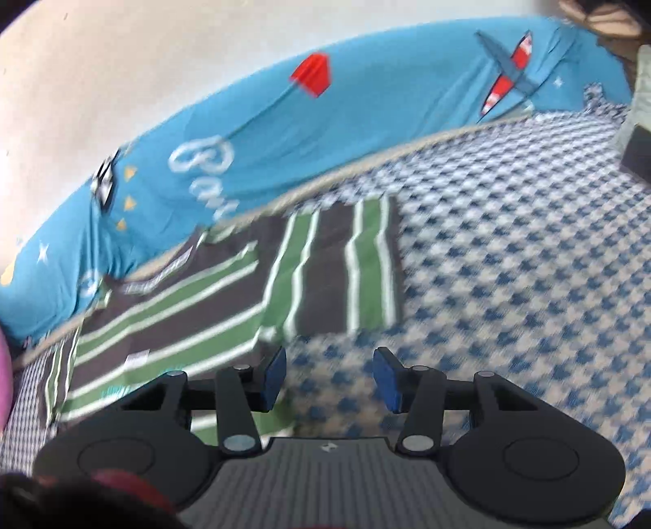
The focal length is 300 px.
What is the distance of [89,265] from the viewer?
38.4cm

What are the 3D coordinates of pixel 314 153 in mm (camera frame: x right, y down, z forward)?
(-17, -165, 362)

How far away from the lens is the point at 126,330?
1.047 ft

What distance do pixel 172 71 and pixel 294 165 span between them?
0.262 meters

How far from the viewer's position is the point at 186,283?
329 millimetres

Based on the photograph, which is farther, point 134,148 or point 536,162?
point 134,148

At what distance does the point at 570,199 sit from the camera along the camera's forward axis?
225 mm

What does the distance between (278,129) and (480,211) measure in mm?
256

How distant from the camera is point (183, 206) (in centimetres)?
37.1

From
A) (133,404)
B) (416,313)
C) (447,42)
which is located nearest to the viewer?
(133,404)

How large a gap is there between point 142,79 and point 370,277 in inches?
17.90

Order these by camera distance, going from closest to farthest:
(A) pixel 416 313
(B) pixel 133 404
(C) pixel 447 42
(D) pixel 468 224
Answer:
(B) pixel 133 404, (A) pixel 416 313, (D) pixel 468 224, (C) pixel 447 42

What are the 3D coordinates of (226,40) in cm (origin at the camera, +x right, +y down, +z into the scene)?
(-14.9, -35.8, 32.3)

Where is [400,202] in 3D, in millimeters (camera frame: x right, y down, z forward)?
(76, -83, 303)

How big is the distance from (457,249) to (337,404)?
0.528ft

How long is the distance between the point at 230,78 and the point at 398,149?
0.275m

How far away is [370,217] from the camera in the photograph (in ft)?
0.964

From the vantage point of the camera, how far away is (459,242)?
247mm

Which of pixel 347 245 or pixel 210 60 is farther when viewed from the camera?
pixel 210 60

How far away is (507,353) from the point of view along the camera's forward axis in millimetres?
177

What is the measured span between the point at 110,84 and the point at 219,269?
376mm

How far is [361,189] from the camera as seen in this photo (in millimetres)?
342

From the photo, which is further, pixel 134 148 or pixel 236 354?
pixel 134 148
